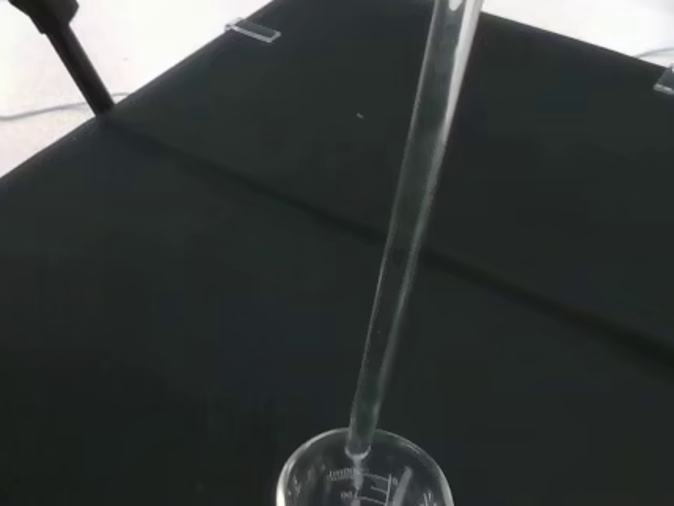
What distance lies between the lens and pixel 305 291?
1.942 ft

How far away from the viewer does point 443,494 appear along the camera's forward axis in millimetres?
367

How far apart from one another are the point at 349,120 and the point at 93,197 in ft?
0.689

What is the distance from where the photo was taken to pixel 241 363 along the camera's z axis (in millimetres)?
543

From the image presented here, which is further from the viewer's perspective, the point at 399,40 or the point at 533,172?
the point at 399,40

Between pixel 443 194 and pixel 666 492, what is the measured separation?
0.859ft

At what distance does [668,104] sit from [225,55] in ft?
1.190

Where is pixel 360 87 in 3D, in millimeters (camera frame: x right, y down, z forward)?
(19, -135, 785)

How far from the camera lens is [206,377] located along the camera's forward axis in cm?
53.3

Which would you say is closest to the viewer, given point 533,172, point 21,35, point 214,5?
point 533,172

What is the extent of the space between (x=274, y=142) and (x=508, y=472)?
1.055 feet

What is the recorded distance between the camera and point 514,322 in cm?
58.4

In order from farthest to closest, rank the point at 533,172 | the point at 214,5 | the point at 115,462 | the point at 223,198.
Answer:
1. the point at 214,5
2. the point at 533,172
3. the point at 223,198
4. the point at 115,462

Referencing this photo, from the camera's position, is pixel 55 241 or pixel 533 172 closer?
pixel 55 241

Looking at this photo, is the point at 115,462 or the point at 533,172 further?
the point at 533,172

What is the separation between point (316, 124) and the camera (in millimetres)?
738

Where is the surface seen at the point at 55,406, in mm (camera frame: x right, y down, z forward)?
(-151, 83, 509)

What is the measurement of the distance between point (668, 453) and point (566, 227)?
0.189 metres

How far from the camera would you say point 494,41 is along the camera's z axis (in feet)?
2.813

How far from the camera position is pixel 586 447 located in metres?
0.515

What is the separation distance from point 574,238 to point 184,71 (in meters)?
0.342

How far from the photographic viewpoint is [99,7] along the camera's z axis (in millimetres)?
2489

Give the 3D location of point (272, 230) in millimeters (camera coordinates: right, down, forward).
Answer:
(-43, -15, 636)
